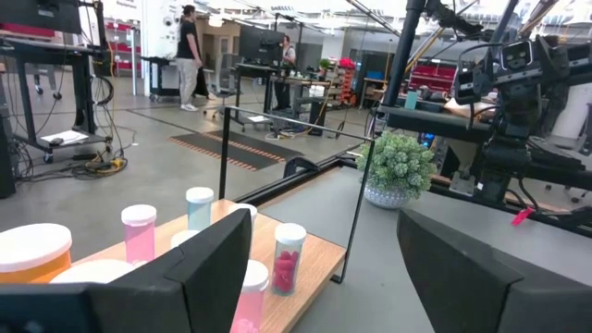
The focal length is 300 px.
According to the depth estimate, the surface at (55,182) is 1.97 meters from the camera.
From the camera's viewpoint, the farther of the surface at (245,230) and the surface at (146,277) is the surface at (245,230).
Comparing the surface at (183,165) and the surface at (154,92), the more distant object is the surface at (154,92).
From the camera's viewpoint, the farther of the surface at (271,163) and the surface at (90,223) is the surface at (271,163).
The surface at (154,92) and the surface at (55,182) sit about 2.57 meters from each other.
